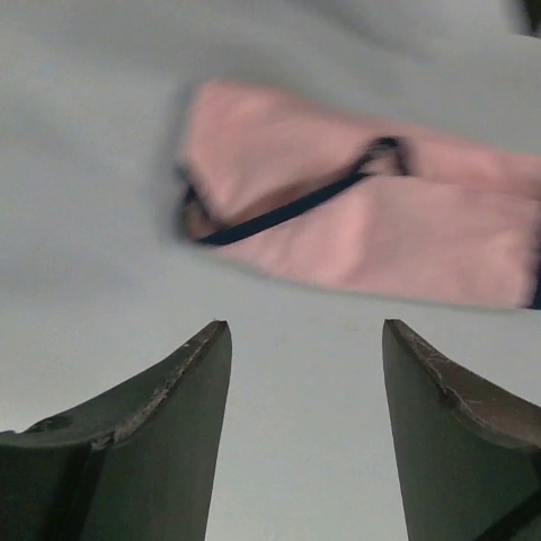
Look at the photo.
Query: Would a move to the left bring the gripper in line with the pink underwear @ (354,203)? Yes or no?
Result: no
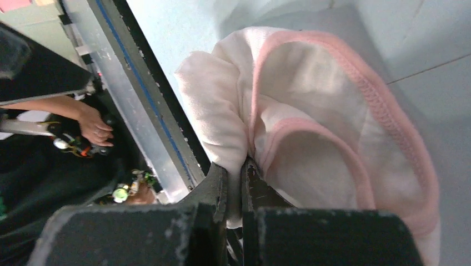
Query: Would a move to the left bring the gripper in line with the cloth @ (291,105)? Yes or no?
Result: no
